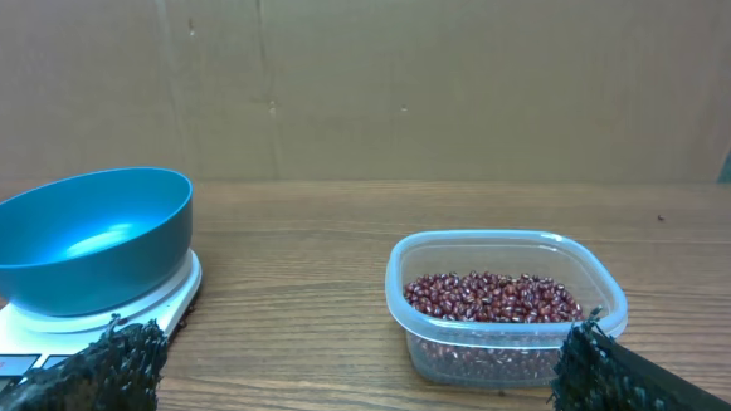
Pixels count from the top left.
Query: Checking: how far is the spot at pixel (291, 69) from my camera right now? Round it. Answer in a sentence.
Result: The camera is separated from the spot at pixel (291, 69) by 0.56 meters.
Query: Checking: how far is the spot at pixel (169, 98) from my camera right now? Round it. Answer in a sentence.
Result: The camera is separated from the spot at pixel (169, 98) by 0.59 meters.
Query: Checking: how far is the spot at pixel (326, 0) from my camera right now? Round it. Answer in a sentence.
Result: The camera is separated from the spot at pixel (326, 0) by 0.52 meters.
Query: Checking: how far is the spot at pixel (201, 240) from my camera right now? Round it. Answer in a sentence.
Result: The camera is separated from the spot at pixel (201, 240) by 0.49 meters.
Query: Checking: how far is the spot at pixel (28, 185) from my camera right now? Round it. Answer in a sentence.
Result: The camera is separated from the spot at pixel (28, 185) by 0.65 meters.
Query: Checking: how far is the spot at pixel (8, 137) from my camera right now? Round it. Answer in a sentence.
Result: The camera is separated from the spot at pixel (8, 137) by 0.64 meters.
